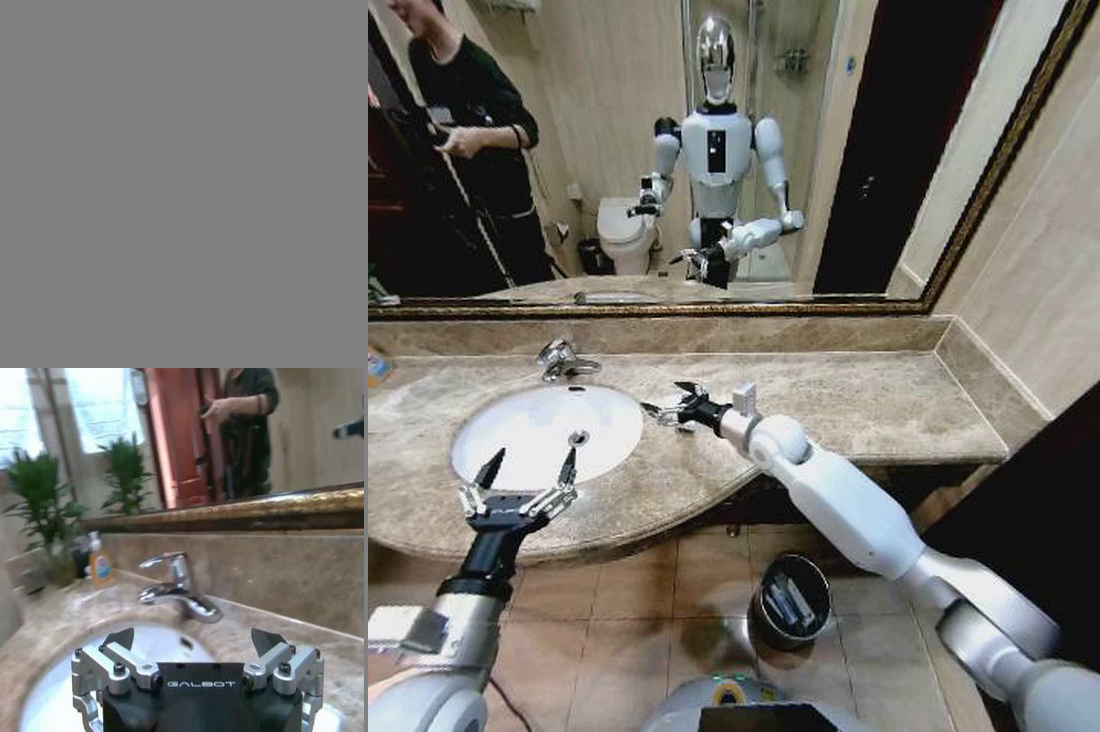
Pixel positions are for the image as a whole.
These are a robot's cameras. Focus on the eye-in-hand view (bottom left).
Q: Do you think point [334, 501] or the tap seen at [174, 588] is closer to the camera?
A: point [334, 501]
Q: Where along the depth axis is point [124, 408], counting from the camera? [inches] Roughly is fine. Spell it out.
A: sixty-one inches
Q: I need to know which of point [177, 438] and point [118, 624] is farther from the camera.
A: point [177, 438]
Q: closer one? point [191, 433] / point [85, 626]
A: point [85, 626]
Q: Estimate the distance from the camera to point [275, 674]. [inches] Roughly is fine. Spell it out.
A: five inches
